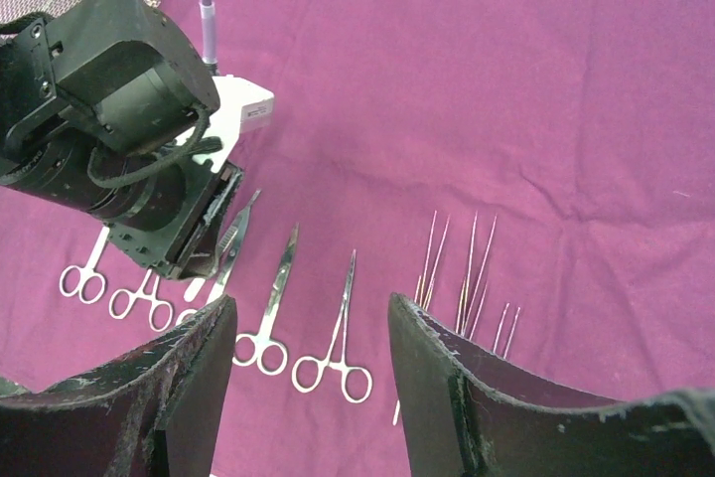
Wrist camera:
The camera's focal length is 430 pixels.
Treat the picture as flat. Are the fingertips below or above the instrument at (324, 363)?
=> Above.
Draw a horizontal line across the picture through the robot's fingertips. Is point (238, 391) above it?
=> No.
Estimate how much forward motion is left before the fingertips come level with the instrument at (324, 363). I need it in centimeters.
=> 7.3 cm.
